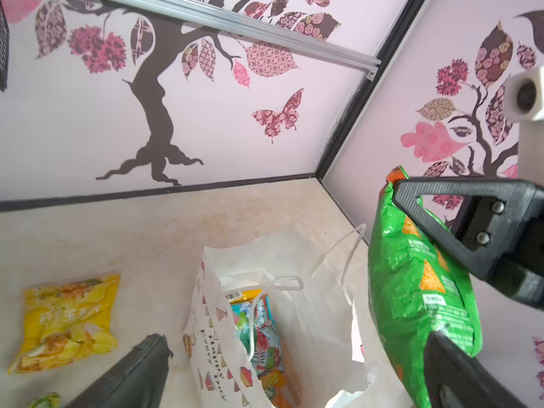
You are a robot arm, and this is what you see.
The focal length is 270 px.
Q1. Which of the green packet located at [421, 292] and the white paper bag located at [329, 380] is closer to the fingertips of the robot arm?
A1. The green packet

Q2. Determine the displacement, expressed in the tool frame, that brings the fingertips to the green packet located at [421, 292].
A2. Right 7.7 cm; down 2.8 cm; forward 5.3 cm

